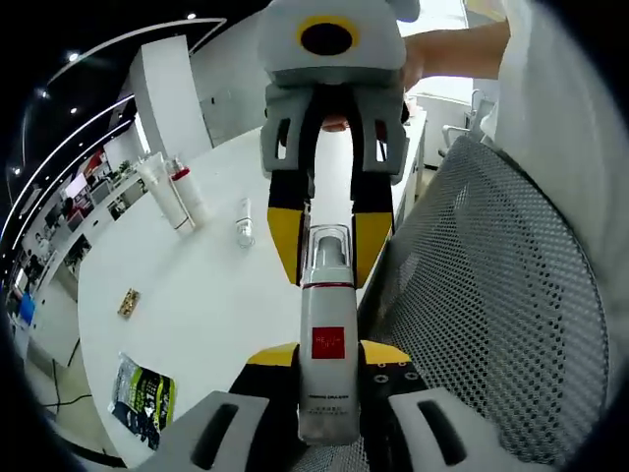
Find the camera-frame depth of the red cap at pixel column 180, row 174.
Roughly 12.0in
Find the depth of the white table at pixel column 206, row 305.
Roughly 9.4in
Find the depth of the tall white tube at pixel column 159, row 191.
Roughly 11.1in
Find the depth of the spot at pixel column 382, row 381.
Roughly 2.6in
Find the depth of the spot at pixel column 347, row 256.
Roughly 4.9in
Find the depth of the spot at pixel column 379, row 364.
Roughly 3.0in
